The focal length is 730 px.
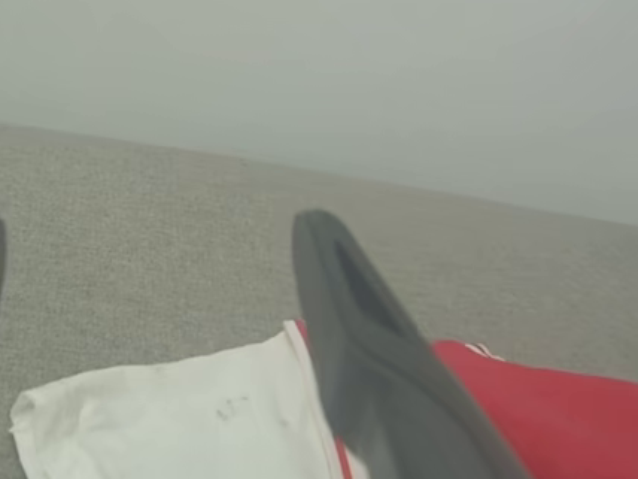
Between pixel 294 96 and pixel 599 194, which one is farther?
pixel 599 194

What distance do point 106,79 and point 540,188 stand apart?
16.81 inches

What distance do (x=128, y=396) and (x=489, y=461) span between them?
216 millimetres

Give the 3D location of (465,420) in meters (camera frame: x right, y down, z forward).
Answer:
(0.014, 0.017, 0.076)

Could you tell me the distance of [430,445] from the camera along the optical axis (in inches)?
2.89

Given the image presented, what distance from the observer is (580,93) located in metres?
0.706

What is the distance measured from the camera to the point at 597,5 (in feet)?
2.170

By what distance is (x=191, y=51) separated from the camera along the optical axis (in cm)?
60.2

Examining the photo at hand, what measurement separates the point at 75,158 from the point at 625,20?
0.500 meters

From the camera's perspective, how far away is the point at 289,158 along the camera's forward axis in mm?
677

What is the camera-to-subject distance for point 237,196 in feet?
1.428

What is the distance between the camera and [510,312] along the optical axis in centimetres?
40.5

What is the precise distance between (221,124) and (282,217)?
243 millimetres

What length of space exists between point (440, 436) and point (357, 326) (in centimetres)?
1.6

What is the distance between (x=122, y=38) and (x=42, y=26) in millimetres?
67

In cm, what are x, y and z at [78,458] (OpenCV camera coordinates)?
(-8.0, 7.3, 23.9)

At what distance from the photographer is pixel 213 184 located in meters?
0.438

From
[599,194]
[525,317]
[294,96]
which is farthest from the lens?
[599,194]

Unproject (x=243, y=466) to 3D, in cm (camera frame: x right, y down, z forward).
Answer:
(-2.7, 7.8, 26.0)

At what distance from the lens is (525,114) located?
70.6 centimetres

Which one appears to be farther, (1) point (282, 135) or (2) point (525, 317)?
(1) point (282, 135)

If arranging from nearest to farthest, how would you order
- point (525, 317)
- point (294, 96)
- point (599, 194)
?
point (525, 317) < point (294, 96) < point (599, 194)
